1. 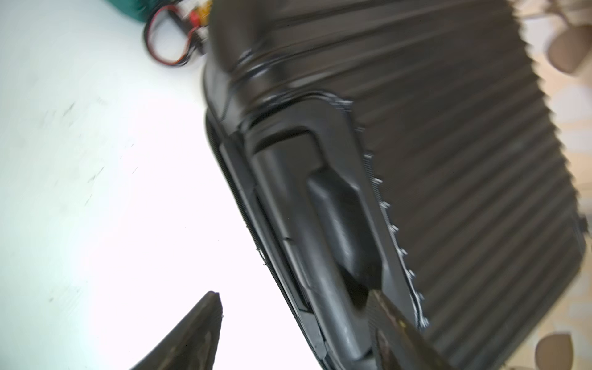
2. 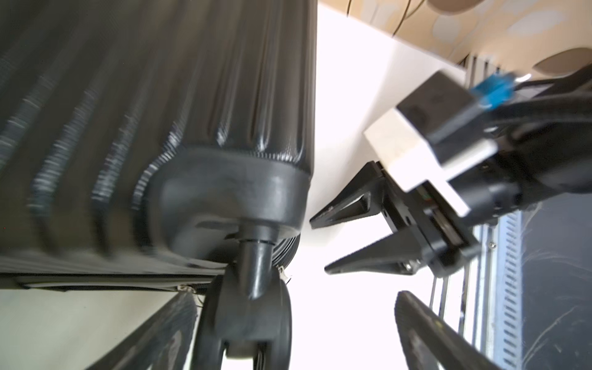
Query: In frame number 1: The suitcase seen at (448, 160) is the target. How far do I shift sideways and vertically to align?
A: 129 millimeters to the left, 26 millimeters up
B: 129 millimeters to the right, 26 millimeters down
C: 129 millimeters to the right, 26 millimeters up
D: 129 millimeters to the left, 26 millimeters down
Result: C
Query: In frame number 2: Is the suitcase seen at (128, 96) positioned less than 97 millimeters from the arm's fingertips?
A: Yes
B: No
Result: B
